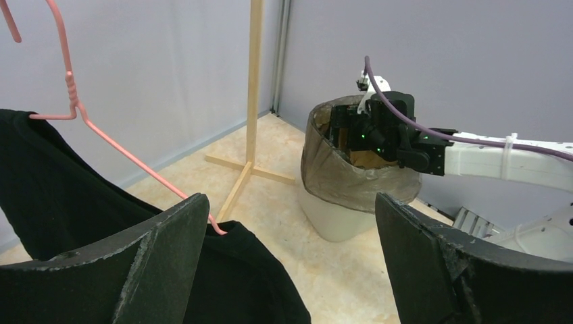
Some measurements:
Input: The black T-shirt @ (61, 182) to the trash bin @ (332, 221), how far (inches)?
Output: Approx. 19.2 in
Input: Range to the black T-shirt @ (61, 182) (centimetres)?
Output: Approx. 28.6 cm
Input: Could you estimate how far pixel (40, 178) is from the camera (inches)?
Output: Approx. 11.4 in
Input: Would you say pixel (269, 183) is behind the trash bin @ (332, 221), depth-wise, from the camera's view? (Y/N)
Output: Y
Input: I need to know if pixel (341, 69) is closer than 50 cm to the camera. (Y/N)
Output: N
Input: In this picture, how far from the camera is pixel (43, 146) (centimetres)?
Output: Approx. 26.5 cm
